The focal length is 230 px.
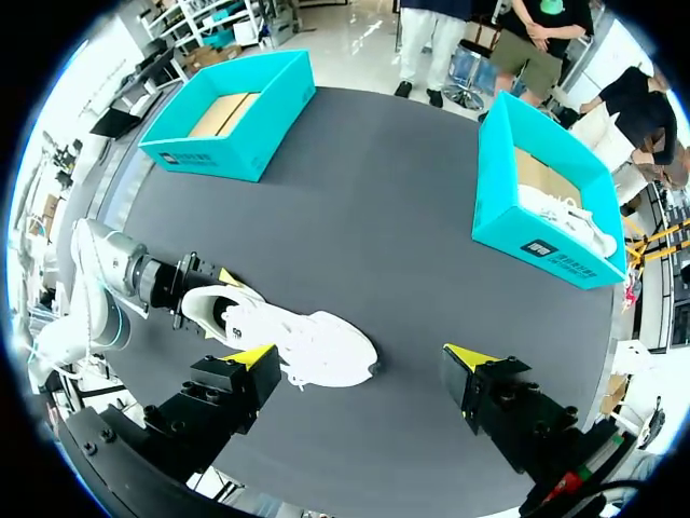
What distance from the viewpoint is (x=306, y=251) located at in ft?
1.202

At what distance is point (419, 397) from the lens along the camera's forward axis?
1.049 ft

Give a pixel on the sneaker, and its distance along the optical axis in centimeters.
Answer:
(286, 334), 25.5 centimeters

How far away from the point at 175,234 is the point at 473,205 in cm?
63.4

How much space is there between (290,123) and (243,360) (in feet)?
1.631

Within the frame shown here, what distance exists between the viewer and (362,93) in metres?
0.445

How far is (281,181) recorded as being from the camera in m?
0.393

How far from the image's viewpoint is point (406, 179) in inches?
15.40

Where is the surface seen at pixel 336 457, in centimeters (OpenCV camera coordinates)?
(-4.5, 34.2, 29.7)

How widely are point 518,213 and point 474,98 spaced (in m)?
1.937

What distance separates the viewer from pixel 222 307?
0.325 metres

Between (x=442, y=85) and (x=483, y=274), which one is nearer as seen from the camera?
(x=483, y=274)

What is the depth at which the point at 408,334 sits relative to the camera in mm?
341

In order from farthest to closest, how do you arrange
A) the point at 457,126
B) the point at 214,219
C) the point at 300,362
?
the point at 457,126 > the point at 214,219 > the point at 300,362

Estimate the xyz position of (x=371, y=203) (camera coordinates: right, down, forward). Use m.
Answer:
(0.016, -0.107, 0.382)

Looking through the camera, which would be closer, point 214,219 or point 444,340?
point 444,340

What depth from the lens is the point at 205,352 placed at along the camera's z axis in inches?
13.13

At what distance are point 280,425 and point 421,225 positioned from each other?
0.433m
